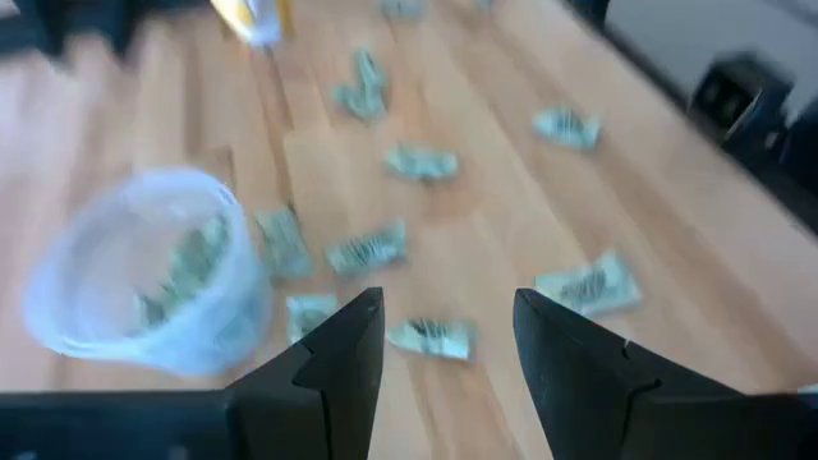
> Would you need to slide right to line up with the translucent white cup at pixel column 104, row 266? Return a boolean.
false
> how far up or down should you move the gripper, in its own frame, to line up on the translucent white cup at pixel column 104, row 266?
41 millimeters down
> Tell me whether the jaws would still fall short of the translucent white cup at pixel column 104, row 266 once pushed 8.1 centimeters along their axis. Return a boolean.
true
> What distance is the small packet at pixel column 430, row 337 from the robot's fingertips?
141 millimeters
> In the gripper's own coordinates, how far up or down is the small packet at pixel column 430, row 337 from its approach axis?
86 millimeters down
